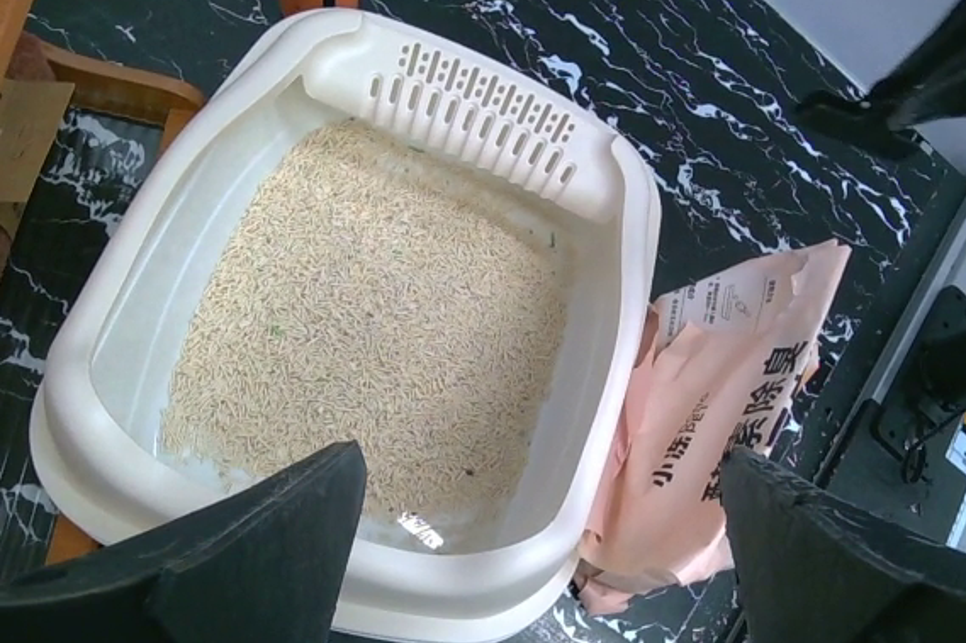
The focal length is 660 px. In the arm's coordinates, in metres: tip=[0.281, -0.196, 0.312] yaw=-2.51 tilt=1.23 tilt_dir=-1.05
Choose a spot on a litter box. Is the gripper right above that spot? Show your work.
Litter box: at (326, 67)
Spot straight below the gripper: (397, 559)
Offset right in the image ≈ -0.077 m
Offset up in the image ≈ 0.277 m
Image right, in the arm's axes = (cos(yaw), sin(yaw)) = (cos(-2.51), sin(-2.51)) = (-0.807, -0.590)
Image up, in the arm's axes = (-sin(yaw), cos(yaw)) = (0.590, -0.807)
Move = offset right × image right + offset up × image up = -0.077 × (-0.807, -0.590) + 0.277 × (0.590, -0.807) = (0.226, -0.178) m
Goal = tip + move = (0.281, -0.196) + (0.226, -0.178) = (0.507, -0.374) m
Distance to move = √(0.226² + (-0.178)²) = 0.288 m
Lined up (within 0.02 m)? 0.288 ≥ 0.02, so no
